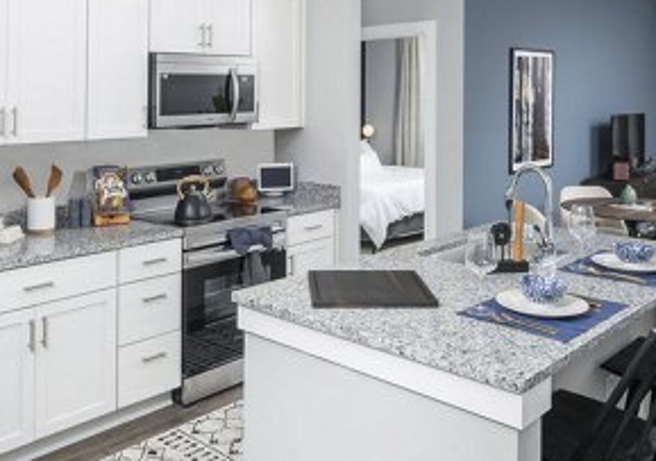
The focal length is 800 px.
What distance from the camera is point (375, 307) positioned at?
7.44 feet

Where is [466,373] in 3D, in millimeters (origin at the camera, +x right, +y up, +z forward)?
(314, -324, 1777)

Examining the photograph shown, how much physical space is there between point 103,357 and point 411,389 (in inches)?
82.2

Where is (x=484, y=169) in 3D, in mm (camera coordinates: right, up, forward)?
(1185, 457, 5998)

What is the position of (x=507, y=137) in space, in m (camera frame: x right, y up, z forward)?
(1.42, 0.73, 6.27)

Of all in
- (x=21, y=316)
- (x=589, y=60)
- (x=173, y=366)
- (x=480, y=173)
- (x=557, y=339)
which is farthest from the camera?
(x=589, y=60)

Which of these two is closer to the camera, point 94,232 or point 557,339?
point 557,339

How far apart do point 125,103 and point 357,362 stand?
2456 mm

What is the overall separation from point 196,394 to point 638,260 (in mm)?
2296

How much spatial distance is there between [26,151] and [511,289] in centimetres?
260

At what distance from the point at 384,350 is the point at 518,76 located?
481 cm

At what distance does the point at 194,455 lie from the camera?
136 inches

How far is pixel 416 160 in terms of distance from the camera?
9.85 meters

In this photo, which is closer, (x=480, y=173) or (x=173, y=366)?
(x=173, y=366)

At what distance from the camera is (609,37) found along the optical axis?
787 cm

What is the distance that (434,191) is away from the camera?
229 inches

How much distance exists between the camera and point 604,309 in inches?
88.2

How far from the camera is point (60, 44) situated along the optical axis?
3.77 m

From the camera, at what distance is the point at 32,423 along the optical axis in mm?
3368

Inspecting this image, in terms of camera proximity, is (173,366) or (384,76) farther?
(384,76)

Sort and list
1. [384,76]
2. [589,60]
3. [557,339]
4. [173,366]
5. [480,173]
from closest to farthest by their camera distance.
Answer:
1. [557,339]
2. [173,366]
3. [480,173]
4. [589,60]
5. [384,76]

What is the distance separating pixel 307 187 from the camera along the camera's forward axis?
5.03m

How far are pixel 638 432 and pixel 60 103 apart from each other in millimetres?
2907
